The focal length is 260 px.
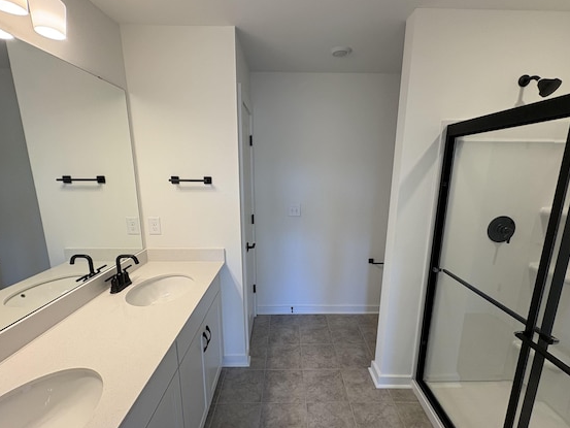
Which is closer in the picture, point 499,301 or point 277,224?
point 499,301

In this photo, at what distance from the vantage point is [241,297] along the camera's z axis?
205 centimetres

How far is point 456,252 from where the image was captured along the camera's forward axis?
1.71 meters

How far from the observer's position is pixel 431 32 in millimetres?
1568

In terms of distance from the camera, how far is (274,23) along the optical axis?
1.70m

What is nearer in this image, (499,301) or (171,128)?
(499,301)

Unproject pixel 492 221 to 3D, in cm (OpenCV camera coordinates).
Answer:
(132, 5, 164)

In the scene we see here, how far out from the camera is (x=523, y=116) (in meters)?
1.15

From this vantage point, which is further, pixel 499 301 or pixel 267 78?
pixel 267 78

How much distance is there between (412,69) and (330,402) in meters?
2.27

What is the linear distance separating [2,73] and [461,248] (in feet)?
8.13

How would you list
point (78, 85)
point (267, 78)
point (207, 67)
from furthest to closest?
point (267, 78), point (207, 67), point (78, 85)

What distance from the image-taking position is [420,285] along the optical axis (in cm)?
182

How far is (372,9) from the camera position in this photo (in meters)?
1.54

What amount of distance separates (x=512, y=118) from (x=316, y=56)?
4.95 ft

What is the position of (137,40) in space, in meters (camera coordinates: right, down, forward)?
(-0.96, -1.13, 1.78)

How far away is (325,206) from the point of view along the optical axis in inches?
109

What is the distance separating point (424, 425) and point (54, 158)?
265 centimetres

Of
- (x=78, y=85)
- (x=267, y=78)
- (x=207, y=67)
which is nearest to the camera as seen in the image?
(x=78, y=85)

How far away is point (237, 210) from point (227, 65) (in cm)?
97

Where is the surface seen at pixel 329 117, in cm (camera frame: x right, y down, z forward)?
(45, -96, 264)

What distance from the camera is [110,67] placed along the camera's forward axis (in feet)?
5.54

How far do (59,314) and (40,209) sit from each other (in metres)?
0.49
